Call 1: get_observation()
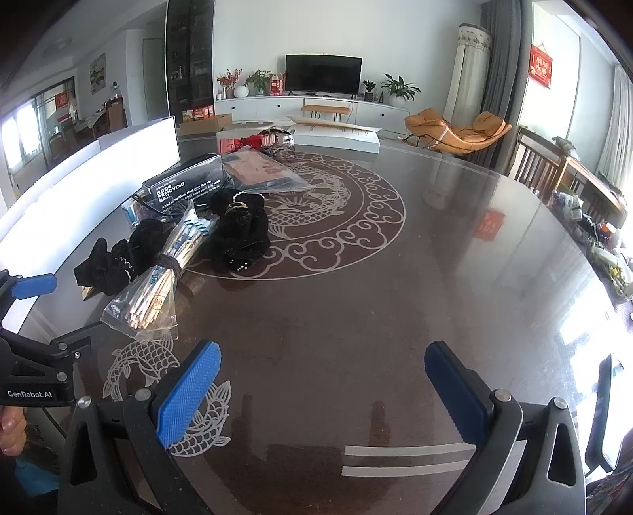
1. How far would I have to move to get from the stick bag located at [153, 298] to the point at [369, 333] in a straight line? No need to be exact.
17 centimetres
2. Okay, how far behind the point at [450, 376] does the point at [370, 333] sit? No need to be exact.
8 centimetres
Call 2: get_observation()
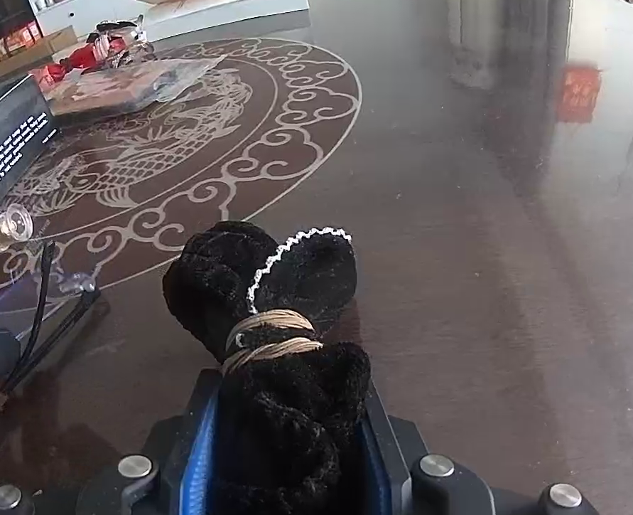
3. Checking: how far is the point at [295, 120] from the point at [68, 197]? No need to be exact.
15 centimetres
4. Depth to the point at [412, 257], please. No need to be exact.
17 centimetres
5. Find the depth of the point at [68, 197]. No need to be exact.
23 centimetres
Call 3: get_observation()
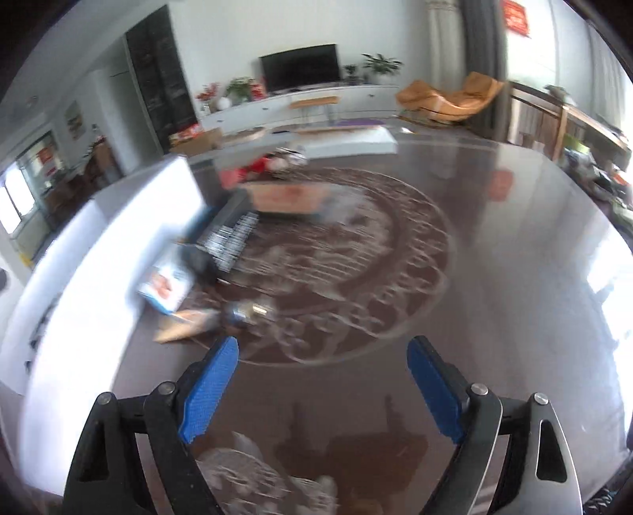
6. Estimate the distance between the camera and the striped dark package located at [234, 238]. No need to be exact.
26 centimetres
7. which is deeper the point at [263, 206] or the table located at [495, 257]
the point at [263, 206]
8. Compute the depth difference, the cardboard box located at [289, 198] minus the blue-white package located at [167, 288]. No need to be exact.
8 centimetres
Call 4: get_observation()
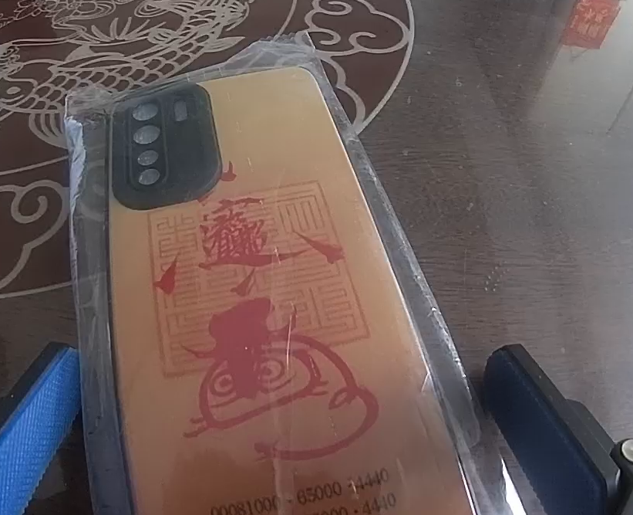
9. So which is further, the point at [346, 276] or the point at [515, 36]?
the point at [515, 36]
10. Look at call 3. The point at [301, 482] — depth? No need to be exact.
11 centimetres
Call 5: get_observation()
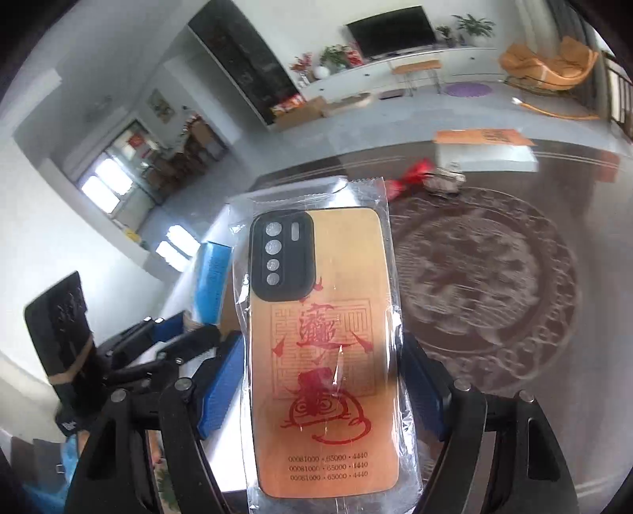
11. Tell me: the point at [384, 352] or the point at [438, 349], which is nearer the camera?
the point at [384, 352]
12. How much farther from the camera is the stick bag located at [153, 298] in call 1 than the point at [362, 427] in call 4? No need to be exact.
7 centimetres
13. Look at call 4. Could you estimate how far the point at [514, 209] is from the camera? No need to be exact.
15 centimetres
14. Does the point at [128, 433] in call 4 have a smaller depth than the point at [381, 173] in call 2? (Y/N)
Y
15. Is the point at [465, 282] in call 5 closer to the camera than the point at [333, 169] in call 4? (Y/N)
N
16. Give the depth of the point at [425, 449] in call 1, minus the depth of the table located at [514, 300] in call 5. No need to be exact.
-12 centimetres
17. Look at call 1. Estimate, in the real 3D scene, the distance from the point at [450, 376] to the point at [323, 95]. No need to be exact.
318 centimetres
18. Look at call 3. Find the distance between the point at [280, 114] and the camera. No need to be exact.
234 centimetres
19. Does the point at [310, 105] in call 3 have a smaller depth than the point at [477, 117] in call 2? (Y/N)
N
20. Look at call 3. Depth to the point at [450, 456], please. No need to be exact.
11 centimetres
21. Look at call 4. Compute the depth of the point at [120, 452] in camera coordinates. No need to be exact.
10 centimetres
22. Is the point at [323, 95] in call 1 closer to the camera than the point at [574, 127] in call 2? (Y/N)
N
